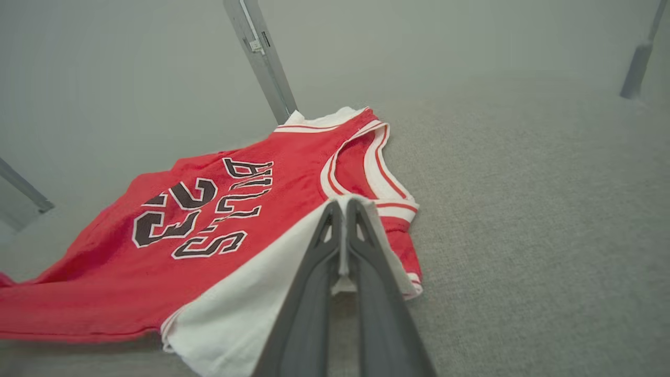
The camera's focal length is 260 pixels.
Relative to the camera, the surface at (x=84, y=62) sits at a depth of 0.66m.
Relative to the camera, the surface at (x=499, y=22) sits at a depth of 0.62m.
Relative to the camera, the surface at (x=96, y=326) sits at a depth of 0.19m.
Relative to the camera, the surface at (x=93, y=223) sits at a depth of 0.34m.
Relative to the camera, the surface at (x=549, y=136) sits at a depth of 0.25m.
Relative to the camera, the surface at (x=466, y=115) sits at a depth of 0.32m.
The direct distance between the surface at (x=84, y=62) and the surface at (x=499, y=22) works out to 1.08m.
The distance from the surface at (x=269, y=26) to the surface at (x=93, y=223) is 0.56m.
